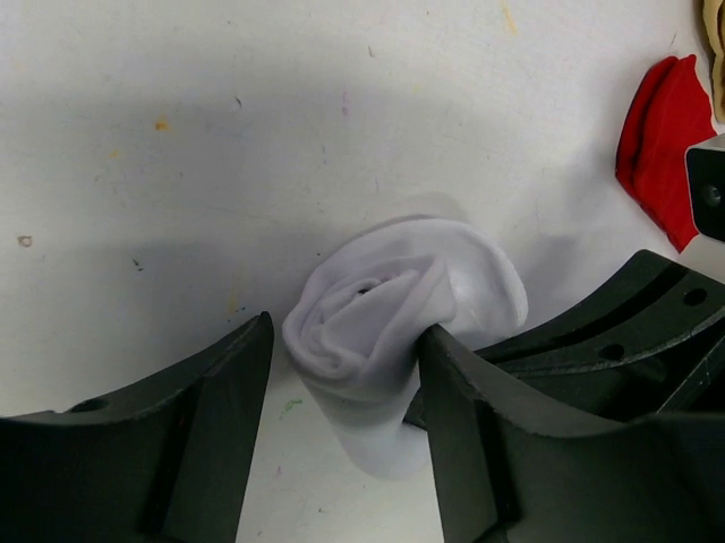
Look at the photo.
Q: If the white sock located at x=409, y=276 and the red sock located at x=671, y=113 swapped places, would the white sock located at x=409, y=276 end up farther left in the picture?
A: no
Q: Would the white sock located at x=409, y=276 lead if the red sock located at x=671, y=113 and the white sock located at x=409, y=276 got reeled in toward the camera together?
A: yes
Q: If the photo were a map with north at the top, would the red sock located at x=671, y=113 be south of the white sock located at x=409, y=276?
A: no
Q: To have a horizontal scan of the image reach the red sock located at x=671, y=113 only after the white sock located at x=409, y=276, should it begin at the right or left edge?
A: left
